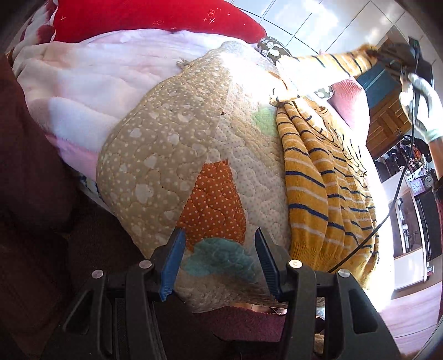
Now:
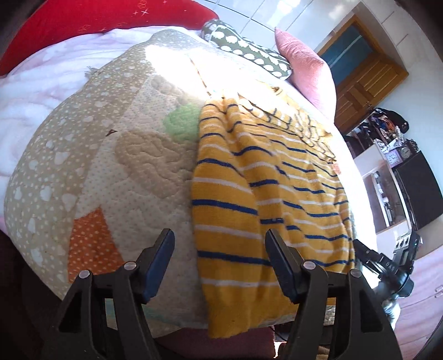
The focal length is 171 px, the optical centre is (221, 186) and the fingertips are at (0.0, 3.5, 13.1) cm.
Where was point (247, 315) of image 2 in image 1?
[314, 262]
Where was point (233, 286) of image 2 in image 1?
[312, 232]
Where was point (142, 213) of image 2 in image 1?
[255, 172]
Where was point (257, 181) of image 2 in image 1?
[322, 171]
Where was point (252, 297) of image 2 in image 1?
[320, 246]
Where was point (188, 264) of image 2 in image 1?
[282, 215]
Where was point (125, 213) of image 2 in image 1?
[244, 168]
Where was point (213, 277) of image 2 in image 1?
[300, 223]
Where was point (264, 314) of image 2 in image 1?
[325, 266]
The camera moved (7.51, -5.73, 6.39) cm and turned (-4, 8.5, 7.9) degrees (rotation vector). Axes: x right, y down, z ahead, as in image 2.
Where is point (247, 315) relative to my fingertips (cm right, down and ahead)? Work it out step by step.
Same point in image 1: (314, 262)
Lens distortion: too large to triangulate
Estimated depth: about 12.2 cm
Right of the camera: about 2.4 cm
Down from the camera: about 11.9 cm
From the fingertips = (right, down, depth) - fingertips = (2.4, 11.9, 12.2) - (0.0, 3.5, 13.1) = (2.4, 8.4, -0.9) cm
Would the fingertips close on that exact spot? no
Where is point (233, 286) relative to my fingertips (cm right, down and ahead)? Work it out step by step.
Same point in image 1: (312, 232)
Lens distortion: too large to triangulate
Estimated depth: about 12.8 cm
Right of the camera: about 1.1 cm
Down from the camera: about 8.6 cm
From the fingertips = (right, down, depth) - fingertips = (1.1, 8.6, 12.8) - (0.0, 3.5, 13.1) = (1.1, 5.1, -0.3) cm
Would the fingertips close on that exact spot? no
